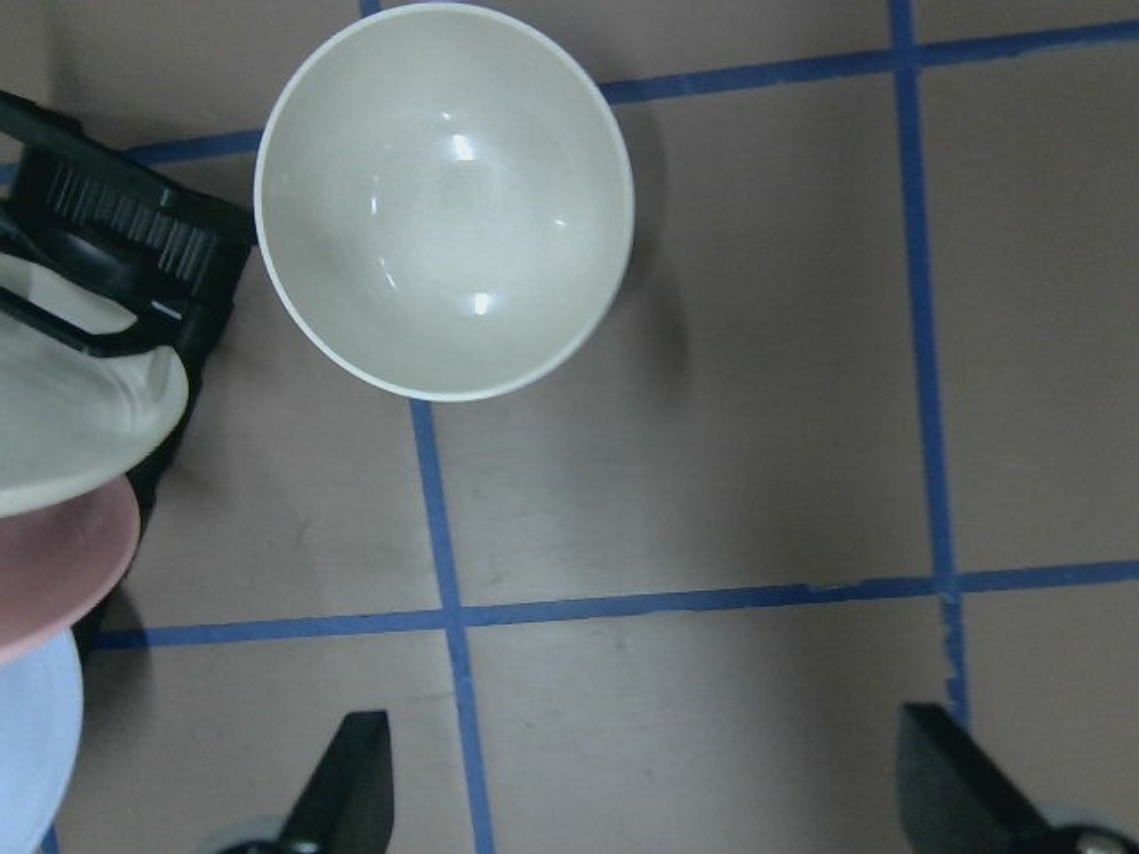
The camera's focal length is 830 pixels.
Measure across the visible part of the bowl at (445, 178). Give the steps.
Physical span ≈ 15.0 cm
Edge pixels: (255, 201), (632, 201)
Span in pixels = 632 − 255 = 377 px
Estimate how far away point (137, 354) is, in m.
0.365
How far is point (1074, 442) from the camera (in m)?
0.381
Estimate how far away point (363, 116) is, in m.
0.354
